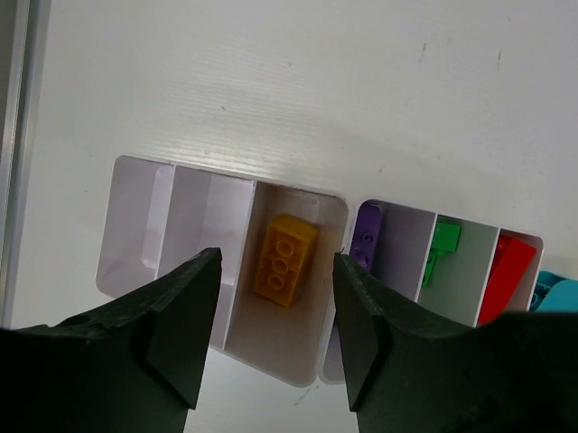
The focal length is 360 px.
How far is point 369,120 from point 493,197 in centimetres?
12.5

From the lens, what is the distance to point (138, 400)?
72 millimetres

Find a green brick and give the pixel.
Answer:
[442, 248]

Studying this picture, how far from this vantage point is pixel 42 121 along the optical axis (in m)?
0.289

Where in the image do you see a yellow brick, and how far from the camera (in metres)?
[286, 258], 0.229 metres

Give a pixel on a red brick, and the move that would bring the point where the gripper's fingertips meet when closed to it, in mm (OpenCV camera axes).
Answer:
(508, 271), offset (154, 19, 88)

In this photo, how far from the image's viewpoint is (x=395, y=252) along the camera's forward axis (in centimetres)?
23.3

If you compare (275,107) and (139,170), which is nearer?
(139,170)

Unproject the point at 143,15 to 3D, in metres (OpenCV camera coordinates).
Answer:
(-0.118, -0.165, 0.284)

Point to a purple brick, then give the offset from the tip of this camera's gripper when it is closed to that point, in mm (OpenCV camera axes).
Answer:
[366,236], offset (62, -4, 107)

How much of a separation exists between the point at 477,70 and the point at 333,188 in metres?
0.155

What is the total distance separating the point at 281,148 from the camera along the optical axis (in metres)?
0.295

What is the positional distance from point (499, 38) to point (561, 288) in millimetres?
209

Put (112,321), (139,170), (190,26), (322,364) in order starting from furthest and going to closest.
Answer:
(190,26)
(139,170)
(322,364)
(112,321)

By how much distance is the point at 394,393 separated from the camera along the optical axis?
2.59 inches

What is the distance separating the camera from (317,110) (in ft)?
0.960

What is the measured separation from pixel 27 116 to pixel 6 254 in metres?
0.122

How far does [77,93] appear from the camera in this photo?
0.288 meters

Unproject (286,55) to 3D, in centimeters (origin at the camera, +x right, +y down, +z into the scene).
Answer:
(-0.2, -13.4, 28.9)

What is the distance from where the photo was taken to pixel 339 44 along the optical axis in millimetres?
289

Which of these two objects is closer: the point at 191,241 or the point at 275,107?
the point at 191,241
